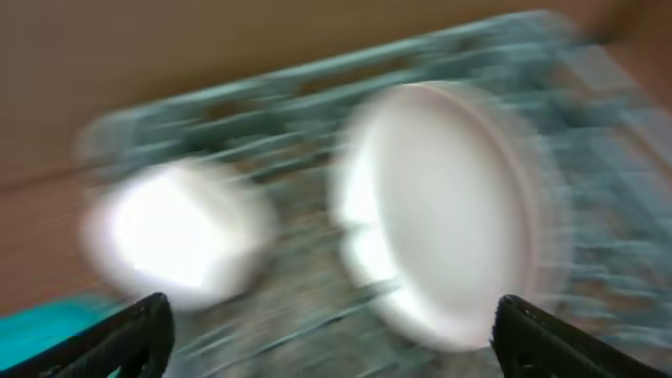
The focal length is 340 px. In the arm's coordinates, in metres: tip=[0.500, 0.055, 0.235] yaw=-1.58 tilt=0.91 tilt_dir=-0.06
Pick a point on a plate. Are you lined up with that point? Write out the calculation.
Plate: pixel (441, 210)
Spot straight below the gripper: (316, 346)
Gap right in the picture ≈ 0.093 m
Gap up in the picture ≈ 0.095 m
Picture right, in the arm's axes = (cos(yaw), sin(yaw)) = (cos(-1.58), sin(-1.58)) = (-0.009, -1.000)
Picture up, in the arm's axes = (-sin(yaw), cos(yaw)) = (1.000, -0.009)
Move = gap right × picture right + gap up × picture up = 0.093 × (-0.009, -1.000) + 0.095 × (1.000, -0.009) = (0.094, -0.094) m
New position = tip + move = (0.500, 0.055) + (0.094, -0.094) = (0.594, -0.039) m
Distance to move = √(0.094² + (-0.094)²) = 0.133 m
Lined up (within 0.02 m)? 0.133 ≥ 0.02, so no
